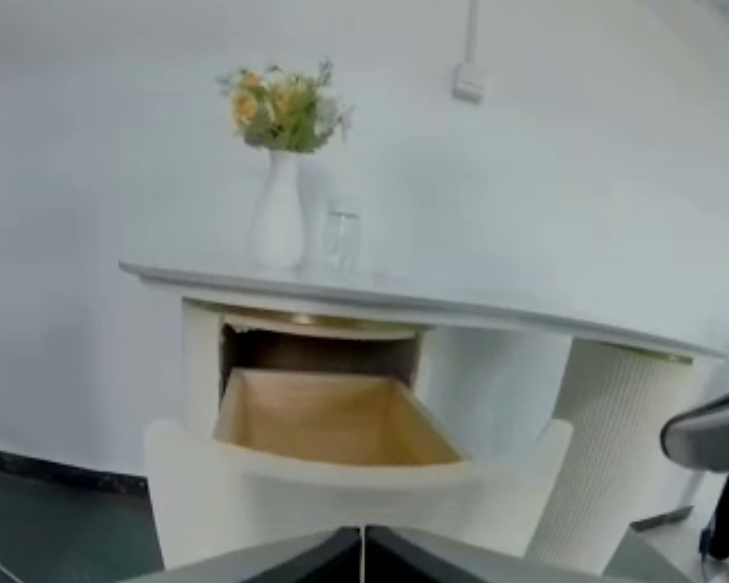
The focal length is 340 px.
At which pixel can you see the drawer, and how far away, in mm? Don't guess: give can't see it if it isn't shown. [331, 424], 440 mm
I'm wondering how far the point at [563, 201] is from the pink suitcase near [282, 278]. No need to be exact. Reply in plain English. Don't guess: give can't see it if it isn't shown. can't see it
